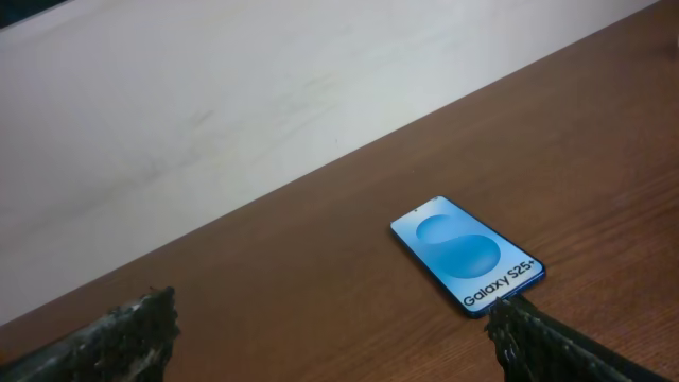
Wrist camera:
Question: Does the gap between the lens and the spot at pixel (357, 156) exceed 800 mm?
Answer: no

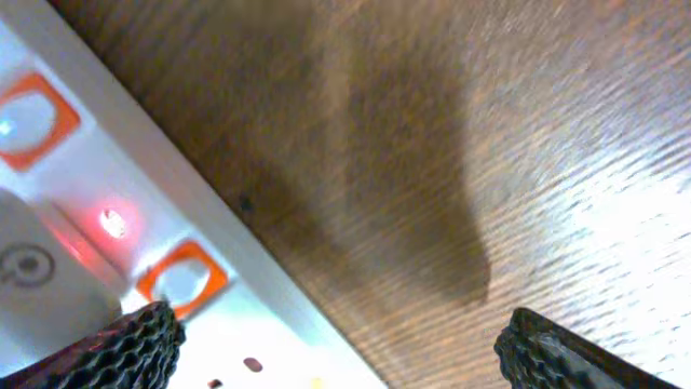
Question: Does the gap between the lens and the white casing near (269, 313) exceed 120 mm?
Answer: no

